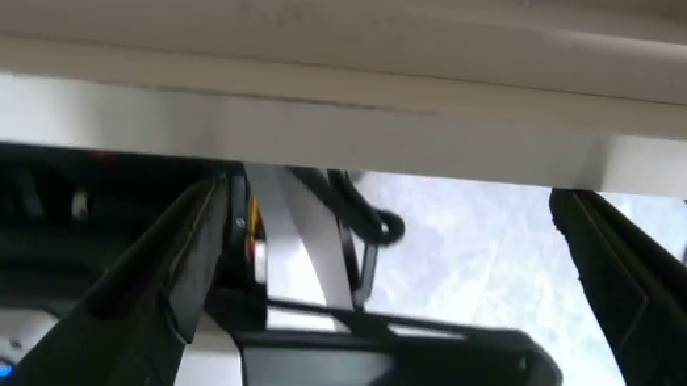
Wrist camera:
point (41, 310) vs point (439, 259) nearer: point (41, 310)
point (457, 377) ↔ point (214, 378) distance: 16.6 centimetres
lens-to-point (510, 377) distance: 29.2 centimetres
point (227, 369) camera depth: 28.6 centimetres
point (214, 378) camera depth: 28.8 centimetres
